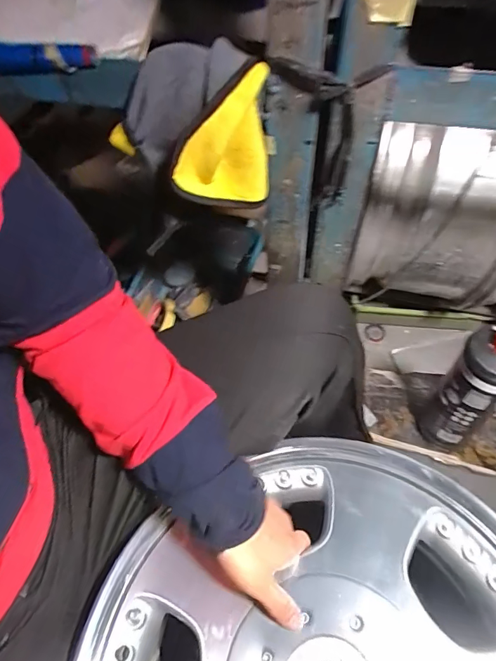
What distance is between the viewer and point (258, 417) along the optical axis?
1.413 feet

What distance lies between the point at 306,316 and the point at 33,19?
478 millimetres

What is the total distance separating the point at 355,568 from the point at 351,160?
394 millimetres

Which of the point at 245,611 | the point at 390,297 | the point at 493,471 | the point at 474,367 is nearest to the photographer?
the point at 245,611

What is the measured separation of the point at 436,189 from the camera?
679mm

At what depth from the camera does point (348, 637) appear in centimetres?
39.4

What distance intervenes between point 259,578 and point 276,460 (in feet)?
0.476

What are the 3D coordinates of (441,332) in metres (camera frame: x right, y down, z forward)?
(0.476, 0.004, 1.061)

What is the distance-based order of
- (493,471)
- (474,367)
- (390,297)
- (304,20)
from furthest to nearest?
(390,297) → (493,471) → (474,367) → (304,20)

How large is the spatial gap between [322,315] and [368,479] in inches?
8.20

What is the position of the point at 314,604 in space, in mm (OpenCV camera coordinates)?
(63, 260, 410)

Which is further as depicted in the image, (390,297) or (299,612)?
(390,297)

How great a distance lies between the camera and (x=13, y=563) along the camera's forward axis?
0.365 m

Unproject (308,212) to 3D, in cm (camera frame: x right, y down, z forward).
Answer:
(6.8, -13.1, 48.3)

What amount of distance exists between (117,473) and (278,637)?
21.6cm

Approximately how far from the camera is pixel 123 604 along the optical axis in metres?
0.432

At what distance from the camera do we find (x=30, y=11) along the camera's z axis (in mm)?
507

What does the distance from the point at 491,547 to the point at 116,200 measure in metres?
0.850

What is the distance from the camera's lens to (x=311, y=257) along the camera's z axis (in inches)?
21.09

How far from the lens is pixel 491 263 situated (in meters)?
0.686

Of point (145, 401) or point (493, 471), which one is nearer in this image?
point (145, 401)

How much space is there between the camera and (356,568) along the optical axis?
0.426m

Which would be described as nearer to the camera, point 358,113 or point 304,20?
point 304,20
